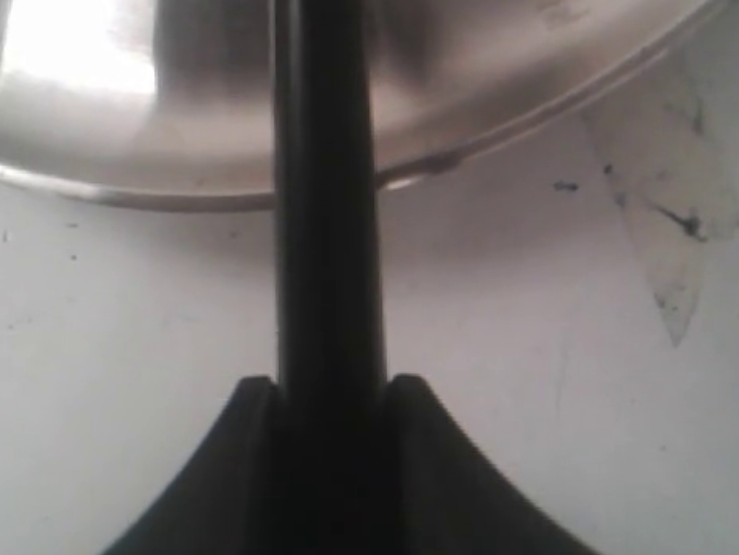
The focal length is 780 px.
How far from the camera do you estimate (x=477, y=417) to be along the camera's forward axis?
160mm

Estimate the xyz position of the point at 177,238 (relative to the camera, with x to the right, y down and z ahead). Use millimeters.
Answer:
(-38, -8, 155)

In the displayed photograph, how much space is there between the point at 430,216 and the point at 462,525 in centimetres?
7.9

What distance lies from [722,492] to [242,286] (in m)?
0.102

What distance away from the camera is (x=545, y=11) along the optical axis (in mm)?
143

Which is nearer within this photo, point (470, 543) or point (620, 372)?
point (470, 543)

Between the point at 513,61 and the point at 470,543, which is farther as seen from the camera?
the point at 513,61

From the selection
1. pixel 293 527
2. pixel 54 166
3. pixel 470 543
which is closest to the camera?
pixel 470 543

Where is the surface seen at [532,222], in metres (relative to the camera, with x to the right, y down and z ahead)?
(0.031, -0.011, 0.153)

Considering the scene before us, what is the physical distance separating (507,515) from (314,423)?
1.11 inches

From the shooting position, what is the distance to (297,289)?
106mm

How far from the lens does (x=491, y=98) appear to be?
0.146 meters

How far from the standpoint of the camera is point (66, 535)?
165mm

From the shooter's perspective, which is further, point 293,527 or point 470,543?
point 293,527

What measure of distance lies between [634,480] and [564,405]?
0.020m

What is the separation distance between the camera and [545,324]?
156mm

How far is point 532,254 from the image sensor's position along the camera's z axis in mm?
154

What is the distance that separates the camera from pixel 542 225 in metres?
0.153

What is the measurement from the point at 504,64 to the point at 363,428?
2.99 inches

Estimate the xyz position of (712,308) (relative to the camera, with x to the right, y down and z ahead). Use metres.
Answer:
(0.065, 0.006, 0.155)

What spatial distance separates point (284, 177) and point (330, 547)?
0.162ft

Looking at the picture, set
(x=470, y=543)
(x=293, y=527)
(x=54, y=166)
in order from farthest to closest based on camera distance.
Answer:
1. (x=54, y=166)
2. (x=293, y=527)
3. (x=470, y=543)

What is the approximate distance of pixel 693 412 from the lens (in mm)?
158
